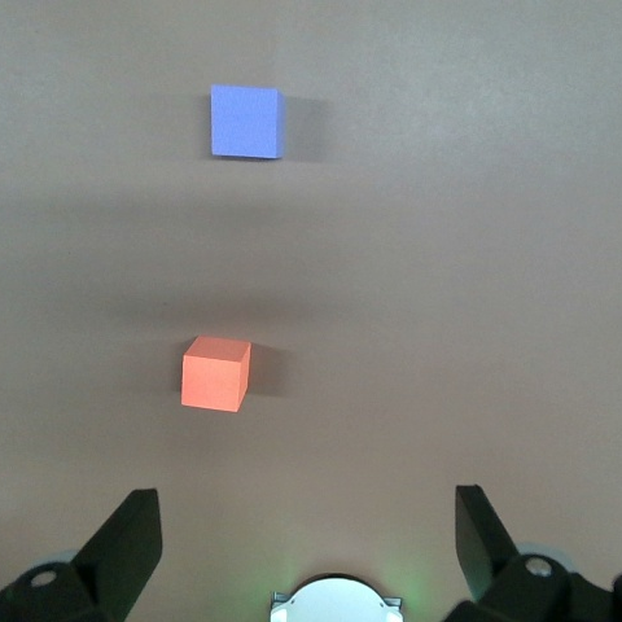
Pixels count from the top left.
Operator: If the gripper must avoid moving toward the orange block at pixel <215, 372>, should it shift left or right in the camera image?
[1] left [2] right
Robot: 2
Operator: If the orange block at pixel <215, 372> were pushed sideways toward the image's nearest edge, would it go left or right?
[1] right [2] left
Robot: 2
Operator: Working up from the photo's lower edge, would the purple block at pixel <245, 121> be met later than the orange block at pixel <215, 372>?
[1] no [2] yes
Robot: 2
